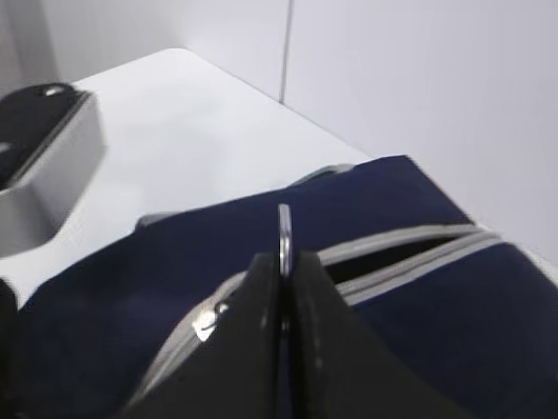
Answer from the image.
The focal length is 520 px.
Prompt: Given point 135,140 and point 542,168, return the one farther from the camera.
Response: Point 135,140.

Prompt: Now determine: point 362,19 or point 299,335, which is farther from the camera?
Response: Point 362,19.

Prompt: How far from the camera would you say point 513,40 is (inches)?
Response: 18 inches.

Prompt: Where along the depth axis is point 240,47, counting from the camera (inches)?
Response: 28 inches.

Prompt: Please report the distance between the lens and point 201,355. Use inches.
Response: 3 inches.

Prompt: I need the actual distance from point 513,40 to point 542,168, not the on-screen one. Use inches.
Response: 5 inches.

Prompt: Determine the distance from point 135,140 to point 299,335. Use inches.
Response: 23 inches.

